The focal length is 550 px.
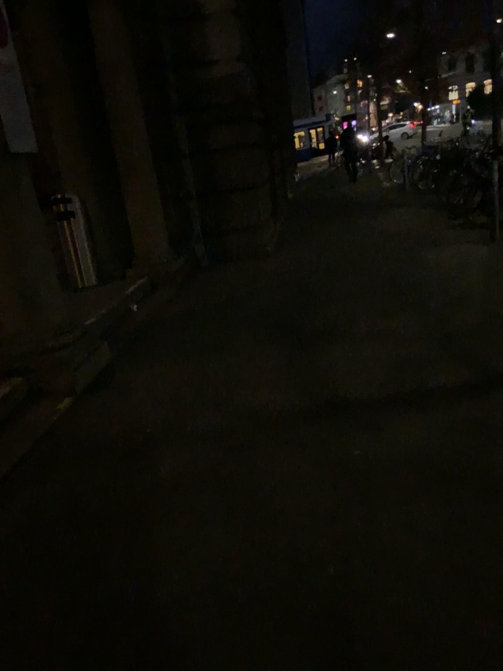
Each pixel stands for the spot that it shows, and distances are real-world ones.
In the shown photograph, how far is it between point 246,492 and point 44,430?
1.43 m

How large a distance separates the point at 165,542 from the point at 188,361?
6.35 ft

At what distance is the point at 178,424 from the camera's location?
3121 millimetres

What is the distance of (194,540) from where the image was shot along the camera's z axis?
85.7 inches

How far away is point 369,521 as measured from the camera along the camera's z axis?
2.16 meters

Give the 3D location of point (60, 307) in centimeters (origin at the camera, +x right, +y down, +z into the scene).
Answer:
(-132, -15, 385)

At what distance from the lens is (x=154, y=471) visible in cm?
268

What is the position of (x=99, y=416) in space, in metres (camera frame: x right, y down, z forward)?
(-0.91, 0.53, 3.34)

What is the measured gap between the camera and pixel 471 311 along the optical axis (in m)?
4.25

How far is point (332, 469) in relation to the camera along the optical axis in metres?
2.54

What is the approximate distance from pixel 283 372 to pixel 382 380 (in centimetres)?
65

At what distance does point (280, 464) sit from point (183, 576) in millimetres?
778

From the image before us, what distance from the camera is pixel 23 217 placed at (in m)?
3.53

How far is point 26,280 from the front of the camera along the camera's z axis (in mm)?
3621

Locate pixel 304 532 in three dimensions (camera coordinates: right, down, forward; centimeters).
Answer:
(21, 79, 215)

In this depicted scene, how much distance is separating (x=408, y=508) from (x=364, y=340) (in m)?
1.91

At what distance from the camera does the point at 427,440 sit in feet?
8.72
